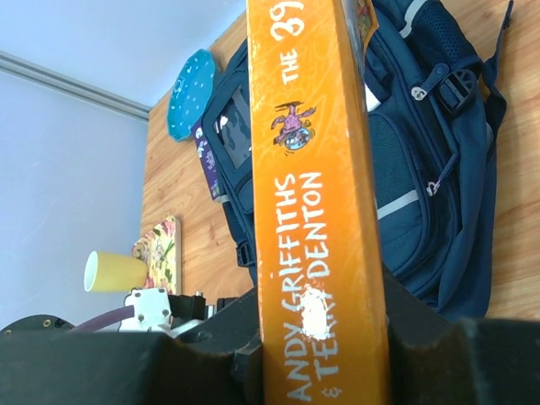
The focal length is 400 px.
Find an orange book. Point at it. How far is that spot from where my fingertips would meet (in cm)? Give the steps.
Where the fingertips would meet: at (313, 266), depth ≈ 14.9 cm
Orange book: at (323, 320), depth ≈ 7.0 cm
Forward = object depth − fingertip depth = 7.0 − 14.9 = -7.9 cm
Right of the fingertips ≈ 0.5 cm
Down from the fingertips ≈ 0.0 cm
Straight-line distance = √(forward² + right² + down²) = √((-7.9)² + 0.5² + 0.0²) = 7.9 cm
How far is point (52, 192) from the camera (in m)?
0.85
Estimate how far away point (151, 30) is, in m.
0.81
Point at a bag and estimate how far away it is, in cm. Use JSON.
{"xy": [434, 123], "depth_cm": 34.7}
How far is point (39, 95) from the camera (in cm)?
89.0
